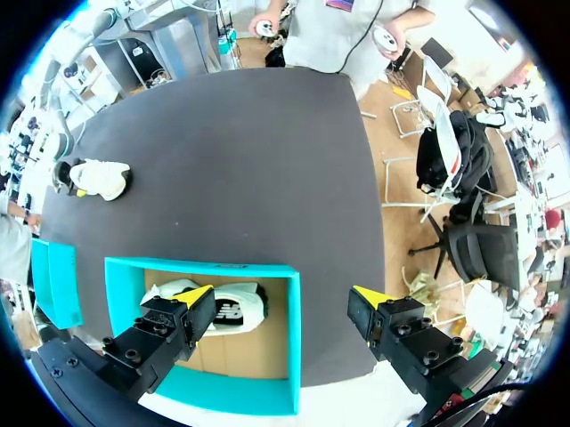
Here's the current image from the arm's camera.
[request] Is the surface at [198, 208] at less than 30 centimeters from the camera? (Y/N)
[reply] N
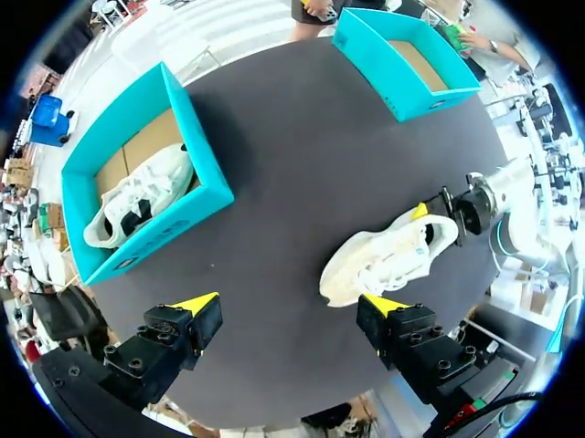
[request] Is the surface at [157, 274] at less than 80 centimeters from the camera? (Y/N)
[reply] Y
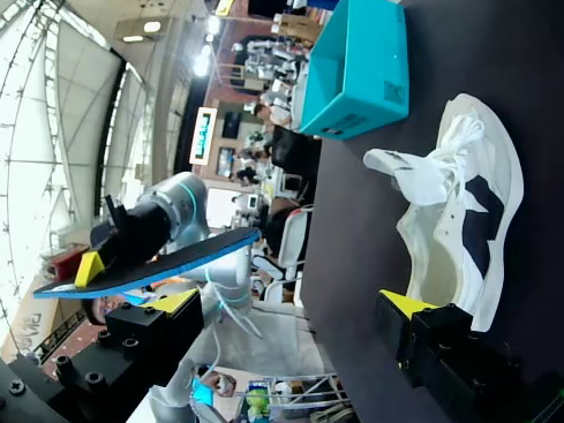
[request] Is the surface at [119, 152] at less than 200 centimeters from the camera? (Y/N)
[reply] N
